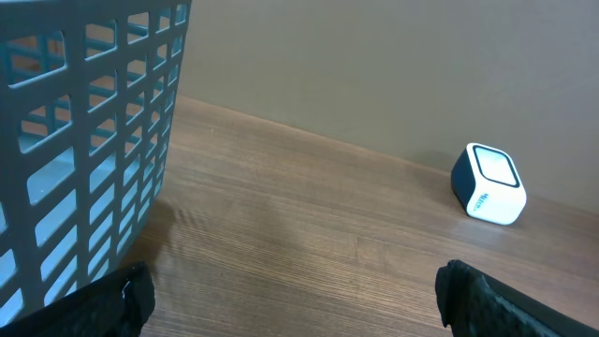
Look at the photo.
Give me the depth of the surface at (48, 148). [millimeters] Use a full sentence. The z-distance from the camera to the surface at (48, 148) is 104mm.
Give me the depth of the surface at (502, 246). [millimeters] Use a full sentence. The z-distance from the camera to the surface at (502, 246) is 456mm.
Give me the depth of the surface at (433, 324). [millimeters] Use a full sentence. The z-distance from the camera to the surface at (433, 324) is 307mm.
